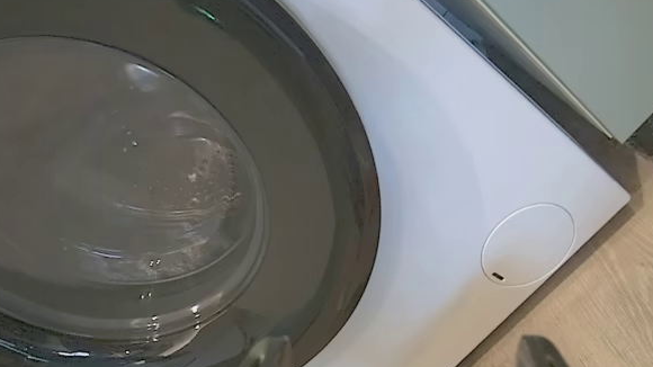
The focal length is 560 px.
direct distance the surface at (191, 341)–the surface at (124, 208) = 6.2 inches
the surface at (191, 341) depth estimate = 23.1 inches
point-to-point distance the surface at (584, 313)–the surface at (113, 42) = 20.9 inches
